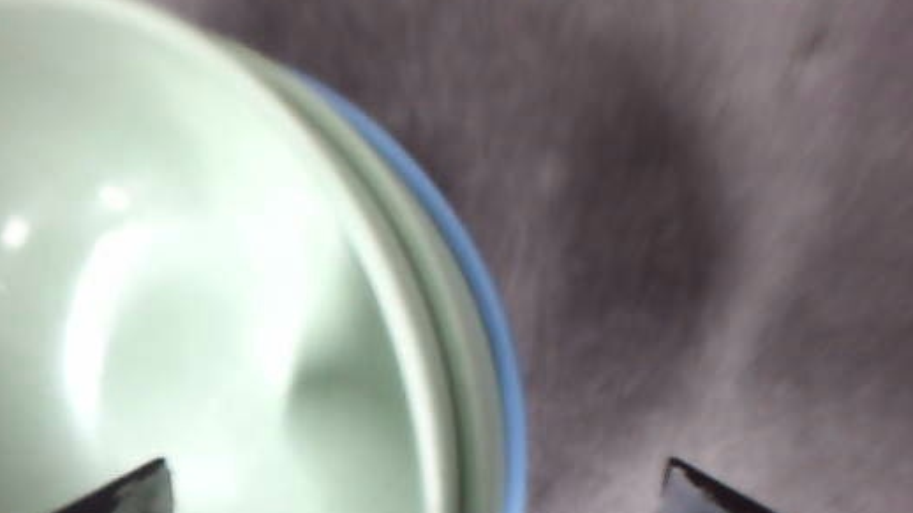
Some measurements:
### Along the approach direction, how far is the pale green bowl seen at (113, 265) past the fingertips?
5.5 centimetres from the fingertips.

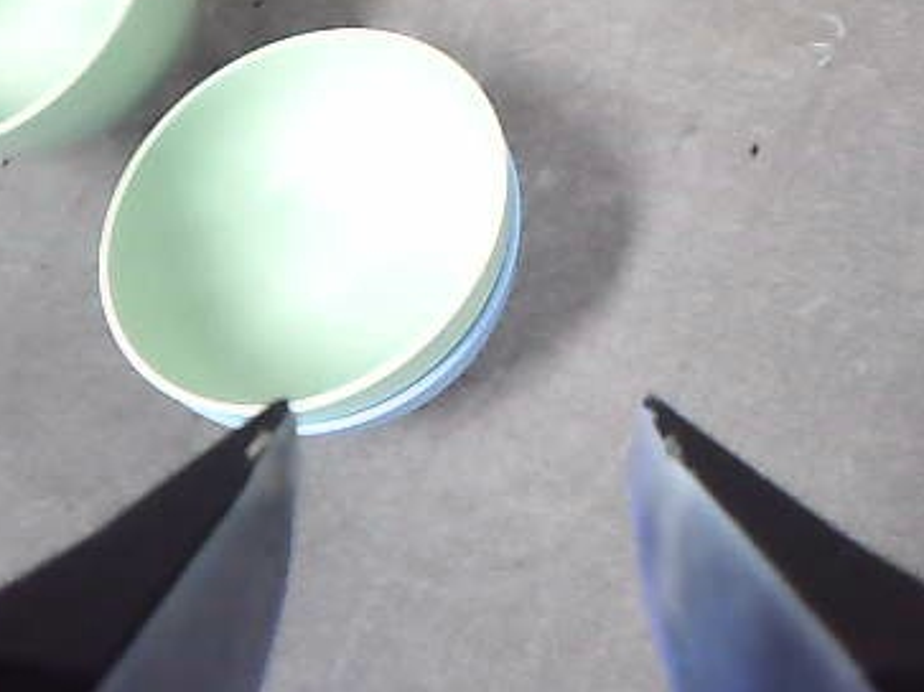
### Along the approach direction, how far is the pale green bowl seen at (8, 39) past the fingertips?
34.7 centimetres from the fingertips.

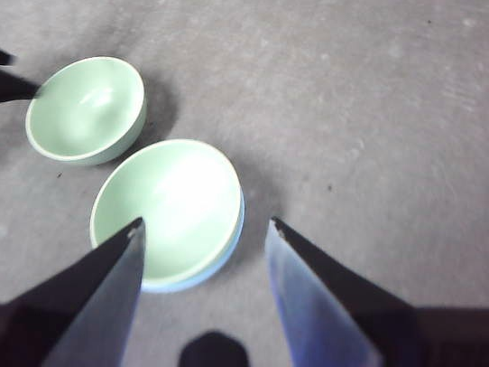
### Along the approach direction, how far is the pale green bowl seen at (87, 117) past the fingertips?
36.3 centimetres from the fingertips.

